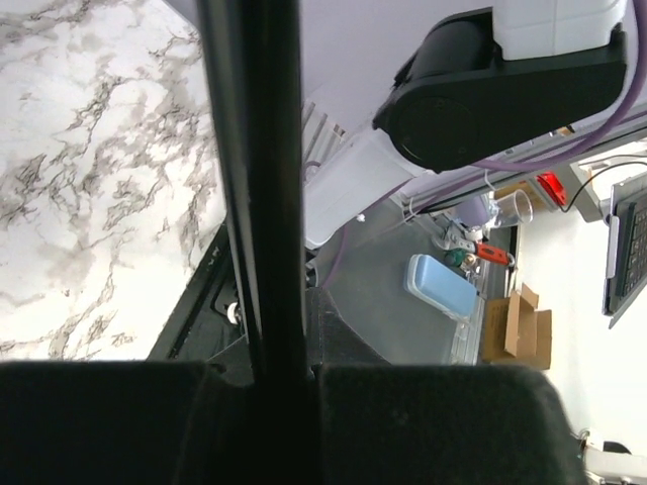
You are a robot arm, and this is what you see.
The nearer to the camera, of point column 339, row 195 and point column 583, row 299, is point column 339, row 195.
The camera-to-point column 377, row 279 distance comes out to 0.715 m.
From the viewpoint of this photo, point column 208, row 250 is 0.529 m away.
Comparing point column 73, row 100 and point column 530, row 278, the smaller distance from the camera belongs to point column 73, row 100.
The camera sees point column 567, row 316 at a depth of 2.228 m.
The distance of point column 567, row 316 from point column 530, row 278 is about 0.380 m.
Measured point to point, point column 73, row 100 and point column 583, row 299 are 2.508 m apart.
